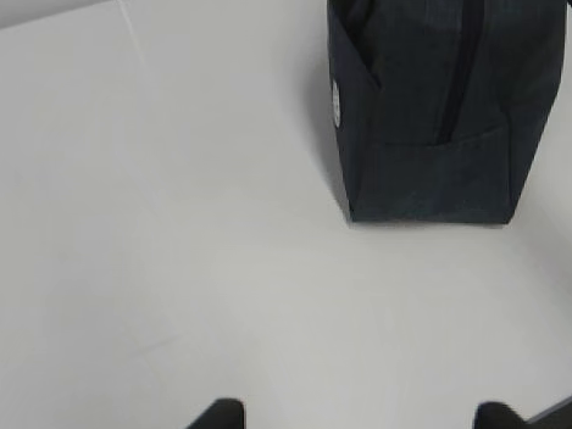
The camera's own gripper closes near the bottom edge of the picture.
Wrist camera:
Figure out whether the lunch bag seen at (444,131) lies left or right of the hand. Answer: From what I can see, right.
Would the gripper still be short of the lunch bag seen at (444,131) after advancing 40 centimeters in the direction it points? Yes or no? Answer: No.
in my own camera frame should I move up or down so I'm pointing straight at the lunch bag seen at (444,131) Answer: Move the hand up.
